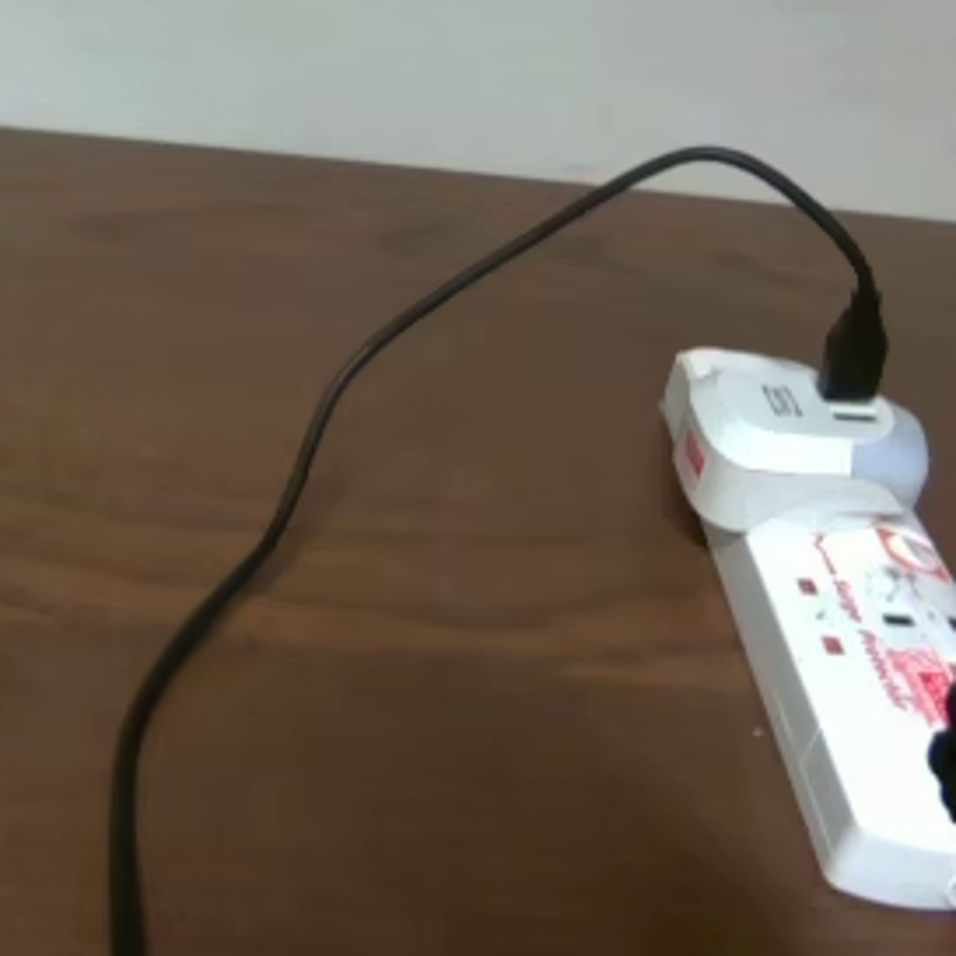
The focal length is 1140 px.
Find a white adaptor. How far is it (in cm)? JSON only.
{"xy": [800, 463], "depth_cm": 32.9}
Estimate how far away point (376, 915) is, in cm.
25.1
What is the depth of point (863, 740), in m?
0.277
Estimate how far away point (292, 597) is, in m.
0.334
